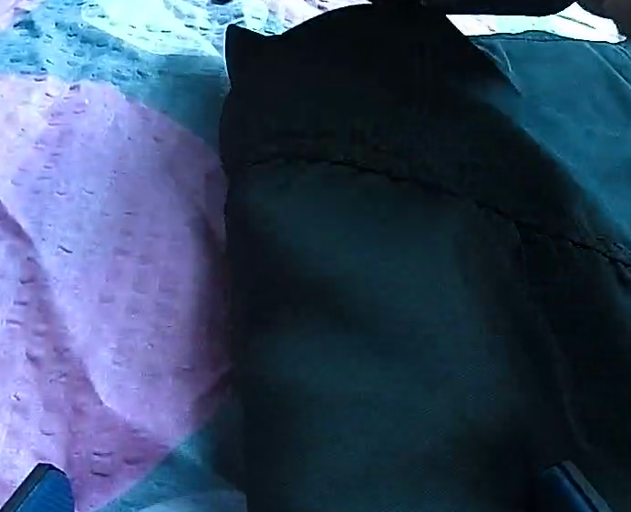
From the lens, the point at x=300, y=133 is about 0.138 metres away.
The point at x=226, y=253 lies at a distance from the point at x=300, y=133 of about 0.037 metres.
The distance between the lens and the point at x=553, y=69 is 0.227 metres.
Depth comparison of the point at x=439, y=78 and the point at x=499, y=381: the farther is the point at x=439, y=78.
